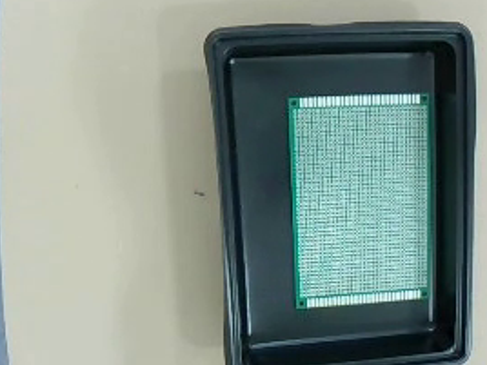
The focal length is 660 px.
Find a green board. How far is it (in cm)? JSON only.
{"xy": [358, 147], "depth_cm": 35.3}
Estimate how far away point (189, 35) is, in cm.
33.4
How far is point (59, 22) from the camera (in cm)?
32.6
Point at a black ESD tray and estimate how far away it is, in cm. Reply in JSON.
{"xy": [262, 66], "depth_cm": 33.7}
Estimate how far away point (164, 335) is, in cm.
37.2
